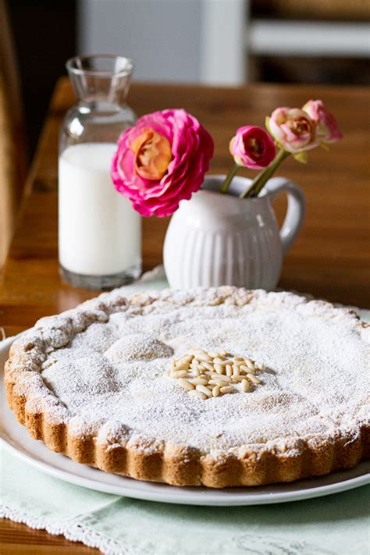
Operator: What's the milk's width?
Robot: 6.3 cm
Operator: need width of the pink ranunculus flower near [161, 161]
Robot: 8.3 cm
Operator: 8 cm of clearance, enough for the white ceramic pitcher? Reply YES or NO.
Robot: NO
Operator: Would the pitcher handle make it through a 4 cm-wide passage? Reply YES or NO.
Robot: YES
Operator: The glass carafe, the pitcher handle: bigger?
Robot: the glass carafe
